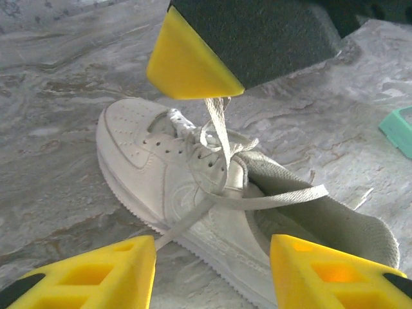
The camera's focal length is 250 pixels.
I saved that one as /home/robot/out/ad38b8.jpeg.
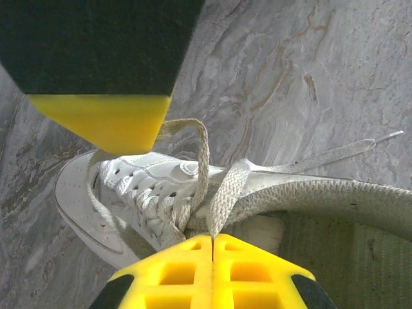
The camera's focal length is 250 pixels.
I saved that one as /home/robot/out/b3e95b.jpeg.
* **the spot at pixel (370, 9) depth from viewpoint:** 0.193 meters
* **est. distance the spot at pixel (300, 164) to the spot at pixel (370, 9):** 0.133 meters
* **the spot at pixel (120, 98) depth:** 0.062 meters
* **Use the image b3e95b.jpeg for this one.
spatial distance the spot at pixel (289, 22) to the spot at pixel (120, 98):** 0.207 meters
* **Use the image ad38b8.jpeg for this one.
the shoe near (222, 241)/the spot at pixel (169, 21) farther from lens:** the shoe near (222, 241)
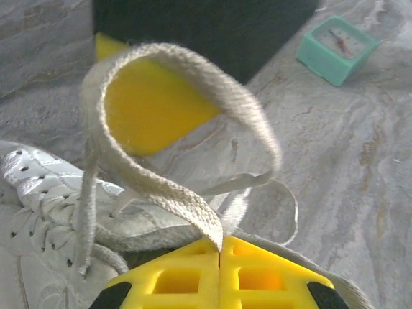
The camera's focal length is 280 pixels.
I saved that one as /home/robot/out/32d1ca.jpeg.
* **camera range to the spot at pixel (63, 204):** 0.130 meters
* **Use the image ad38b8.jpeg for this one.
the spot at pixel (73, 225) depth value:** 0.241 meters
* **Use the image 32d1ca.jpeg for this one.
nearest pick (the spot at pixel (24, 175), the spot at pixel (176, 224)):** the spot at pixel (176, 224)
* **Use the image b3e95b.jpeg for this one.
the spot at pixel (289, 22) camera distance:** 0.218 meters
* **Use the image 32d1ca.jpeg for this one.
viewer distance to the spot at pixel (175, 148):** 0.251 meters
